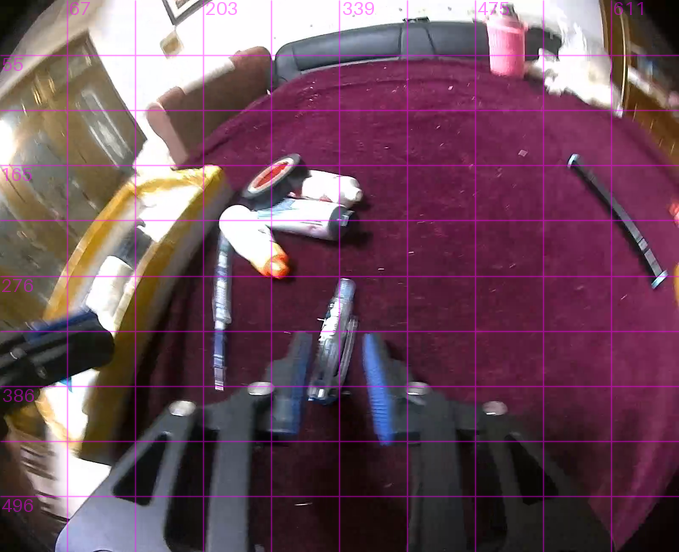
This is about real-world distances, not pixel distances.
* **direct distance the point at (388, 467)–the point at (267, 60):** 206.2 cm
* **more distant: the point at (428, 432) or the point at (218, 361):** The point at (218, 361)
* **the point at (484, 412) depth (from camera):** 6.2 cm
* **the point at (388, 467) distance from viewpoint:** 9.1 cm
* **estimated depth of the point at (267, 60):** 129.9 cm
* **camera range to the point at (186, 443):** 5.0 cm
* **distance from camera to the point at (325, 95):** 38.8 cm
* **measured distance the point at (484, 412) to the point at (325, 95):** 49.6 cm
